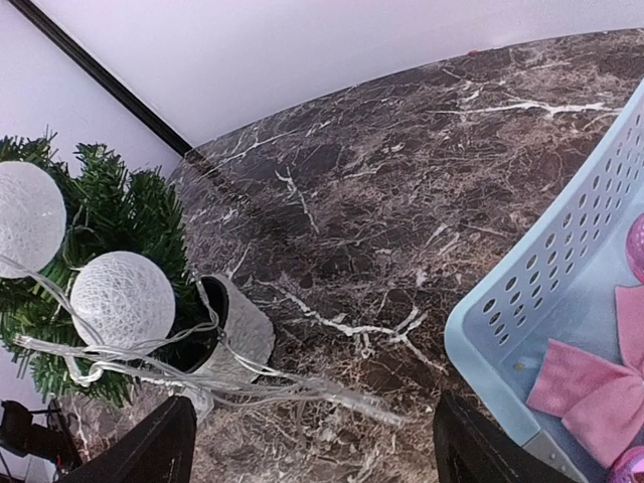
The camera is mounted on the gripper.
- In the photo, which way is toward the white textured ball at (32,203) for the gripper, vertically speaking?
= up
- Tell me if the white glittery ball ornament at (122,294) is up or down from the foliage in this photo.
= down
- Would the gripper fingertips be able to reach the blue basket at (550,291) by moving at most 10 centimetres in a straight line? (Y/N)
= N.
- Left or right in the image: which way should the white glittery ball ornament be moved to line up with the gripper?
= right
